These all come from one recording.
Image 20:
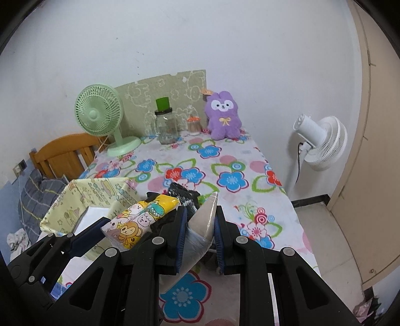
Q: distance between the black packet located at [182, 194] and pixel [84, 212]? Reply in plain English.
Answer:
In the real scene, the black packet located at [182, 194] and pixel [84, 212] are separated by 29.5 centimetres, point to point.
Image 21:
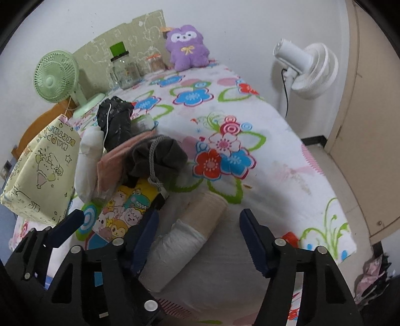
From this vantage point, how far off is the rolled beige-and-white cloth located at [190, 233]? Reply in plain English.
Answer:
The camera's distance to the rolled beige-and-white cloth located at [190, 233] comes out to 10.8 centimetres.
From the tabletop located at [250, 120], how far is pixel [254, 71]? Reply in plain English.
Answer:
The estimated distance from pixel [254, 71] to the tabletop located at [250, 120] is 59.2 centimetres.
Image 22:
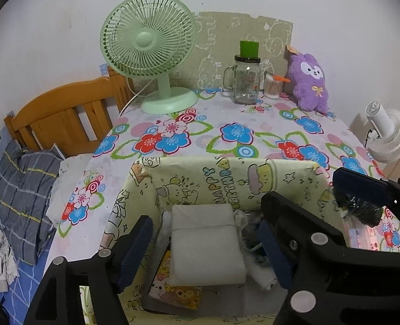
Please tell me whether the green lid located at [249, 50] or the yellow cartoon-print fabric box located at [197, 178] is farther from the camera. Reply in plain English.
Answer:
Comparing the yellow cartoon-print fabric box located at [197, 178] and the green lid located at [249, 50], the more distant object is the green lid.
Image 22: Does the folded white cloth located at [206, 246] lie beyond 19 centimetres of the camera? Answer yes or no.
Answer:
No.
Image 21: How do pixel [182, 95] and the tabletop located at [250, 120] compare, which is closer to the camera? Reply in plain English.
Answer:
Comparing pixel [182, 95] and the tabletop located at [250, 120], the smaller distance from the camera belongs to the tabletop located at [250, 120].
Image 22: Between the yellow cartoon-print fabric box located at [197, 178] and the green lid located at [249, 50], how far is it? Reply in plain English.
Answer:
The distance from the green lid located at [249, 50] to the yellow cartoon-print fabric box located at [197, 178] is 39.7 centimetres.
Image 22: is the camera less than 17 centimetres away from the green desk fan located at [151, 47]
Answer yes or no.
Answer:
No.
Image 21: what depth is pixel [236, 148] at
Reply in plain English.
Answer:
The estimated depth of pixel [236, 148] from the camera is 17.3 centimetres.
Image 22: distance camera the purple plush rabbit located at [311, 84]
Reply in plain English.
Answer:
The camera sees the purple plush rabbit located at [311, 84] at a depth of 42.7 centimetres.
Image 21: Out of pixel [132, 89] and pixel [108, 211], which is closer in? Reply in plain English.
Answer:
Measured from the camera, the closer of pixel [132, 89] and pixel [108, 211] is pixel [108, 211].
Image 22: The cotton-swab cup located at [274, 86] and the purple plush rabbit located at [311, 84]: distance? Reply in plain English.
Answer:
Going straight from the cotton-swab cup located at [274, 86] to the purple plush rabbit located at [311, 84] covers 12.5 centimetres.
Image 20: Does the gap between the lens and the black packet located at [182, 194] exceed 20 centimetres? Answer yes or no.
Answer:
Yes.
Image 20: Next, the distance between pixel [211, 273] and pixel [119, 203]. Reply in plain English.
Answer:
From pixel [211, 273] to pixel [119, 203] it is 19.1 centimetres.
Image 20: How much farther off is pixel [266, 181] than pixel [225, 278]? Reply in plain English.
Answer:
Pixel [266, 181] is more remote from the camera than pixel [225, 278] by 17.4 centimetres.
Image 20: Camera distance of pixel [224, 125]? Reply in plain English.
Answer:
The range from the camera to pixel [224, 125] is 57.0 centimetres.
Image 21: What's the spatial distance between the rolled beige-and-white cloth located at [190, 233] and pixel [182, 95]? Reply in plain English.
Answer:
Going straight from the rolled beige-and-white cloth located at [190, 233] to pixel [182, 95] covers 28.0 centimetres.
